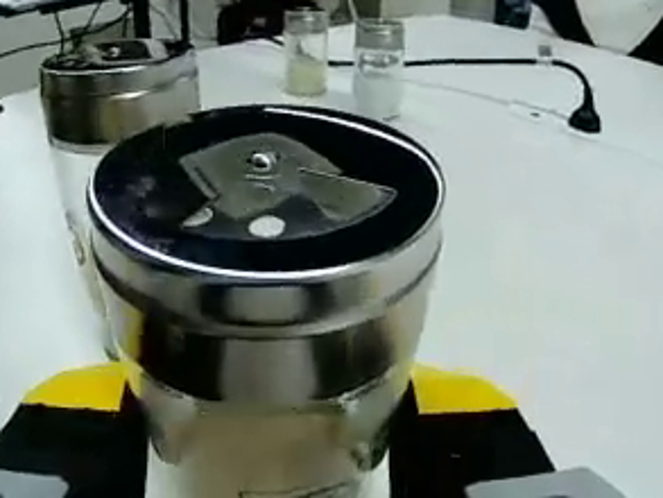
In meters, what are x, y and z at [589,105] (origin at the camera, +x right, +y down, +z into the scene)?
(0.257, -0.126, 0.403)

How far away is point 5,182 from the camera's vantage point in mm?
297

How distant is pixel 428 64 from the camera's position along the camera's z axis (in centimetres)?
60.8

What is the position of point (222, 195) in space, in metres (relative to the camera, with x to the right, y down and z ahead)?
(-0.016, -0.008, 0.067)

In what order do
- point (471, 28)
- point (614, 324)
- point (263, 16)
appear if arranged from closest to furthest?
point (614, 324)
point (471, 28)
point (263, 16)

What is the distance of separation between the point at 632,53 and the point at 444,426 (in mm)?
1186

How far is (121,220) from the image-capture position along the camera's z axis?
6.1 centimetres

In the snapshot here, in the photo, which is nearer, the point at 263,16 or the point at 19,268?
the point at 19,268

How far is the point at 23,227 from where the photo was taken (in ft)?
0.833

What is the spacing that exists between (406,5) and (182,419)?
352.4 centimetres

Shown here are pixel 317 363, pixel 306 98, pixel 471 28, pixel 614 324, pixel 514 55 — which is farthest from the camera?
pixel 471 28

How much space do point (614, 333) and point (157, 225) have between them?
221 mm

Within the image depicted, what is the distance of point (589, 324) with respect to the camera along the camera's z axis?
0.208 metres

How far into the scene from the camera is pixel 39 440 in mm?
71

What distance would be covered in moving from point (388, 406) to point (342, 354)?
0.024m

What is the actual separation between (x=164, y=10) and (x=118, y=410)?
2.022 meters

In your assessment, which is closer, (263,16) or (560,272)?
(560,272)

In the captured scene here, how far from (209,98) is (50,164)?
0.637ft

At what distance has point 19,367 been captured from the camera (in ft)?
0.555

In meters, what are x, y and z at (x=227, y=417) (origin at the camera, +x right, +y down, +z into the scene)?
(-0.015, 0.027, 0.070)

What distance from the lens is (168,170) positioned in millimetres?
71

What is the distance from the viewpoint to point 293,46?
0.445 m

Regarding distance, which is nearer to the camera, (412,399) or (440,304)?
(412,399)
